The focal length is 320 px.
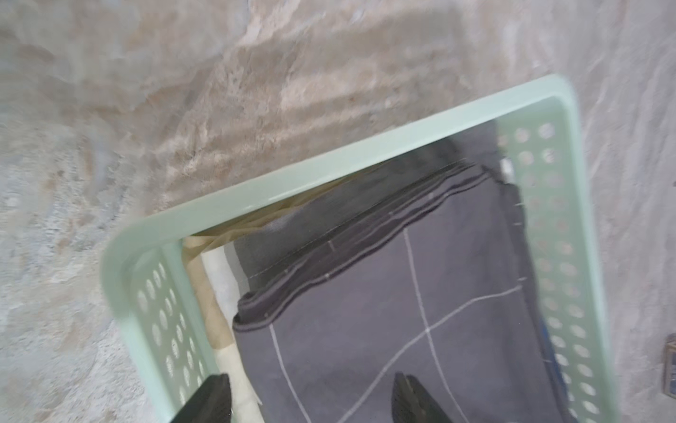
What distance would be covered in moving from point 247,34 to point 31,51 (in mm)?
109

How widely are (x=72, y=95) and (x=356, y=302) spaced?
0.588 ft

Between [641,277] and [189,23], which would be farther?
[641,277]

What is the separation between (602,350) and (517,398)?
7.6 cm

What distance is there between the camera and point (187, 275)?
182 mm

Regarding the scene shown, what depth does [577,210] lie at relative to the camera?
209 millimetres

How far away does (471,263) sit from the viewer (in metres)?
0.19

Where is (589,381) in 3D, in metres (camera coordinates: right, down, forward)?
(0.189, 0.120, 0.258)

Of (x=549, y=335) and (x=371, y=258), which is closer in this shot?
(x=371, y=258)

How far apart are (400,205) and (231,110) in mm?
114

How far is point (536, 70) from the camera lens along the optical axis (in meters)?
0.28

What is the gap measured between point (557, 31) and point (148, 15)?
1.065 feet

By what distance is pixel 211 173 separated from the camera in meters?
0.19

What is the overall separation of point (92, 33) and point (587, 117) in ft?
1.30

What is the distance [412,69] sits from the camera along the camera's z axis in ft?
0.77

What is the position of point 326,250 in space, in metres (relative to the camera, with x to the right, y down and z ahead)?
(-0.007, 0.019, 0.167)

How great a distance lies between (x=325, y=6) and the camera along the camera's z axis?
20.5 centimetres

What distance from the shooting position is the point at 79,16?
153 mm

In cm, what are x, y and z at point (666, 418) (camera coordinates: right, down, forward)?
(40.4, 23.9, 43.0)

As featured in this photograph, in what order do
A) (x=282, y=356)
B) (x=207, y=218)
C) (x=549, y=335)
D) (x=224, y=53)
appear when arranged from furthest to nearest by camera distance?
(x=549, y=335) > (x=224, y=53) > (x=282, y=356) > (x=207, y=218)

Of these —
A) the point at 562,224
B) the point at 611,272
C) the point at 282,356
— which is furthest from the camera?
the point at 611,272

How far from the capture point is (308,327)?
0.16 meters

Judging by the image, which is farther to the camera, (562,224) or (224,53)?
(562,224)
